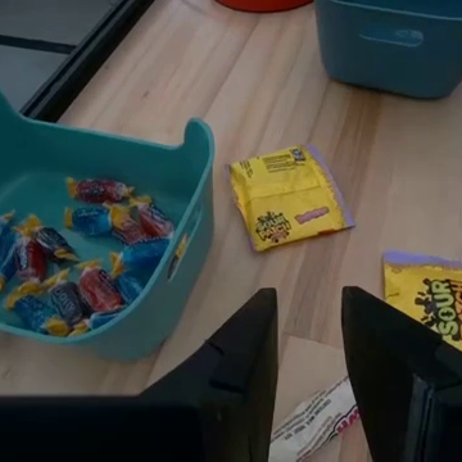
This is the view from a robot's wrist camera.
Is the yellow packet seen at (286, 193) more than 180 millimetres wide from edge to edge? Yes or no?
No

Relative to the photo, should the yellow packet be pushed down or up so it arrives at the teal bin seen at (401, 45)?
Up

Seen from the wrist camera, is moving the yellow packet toward the teal bin seen at (401, 45) a move to the right or to the left?
Right

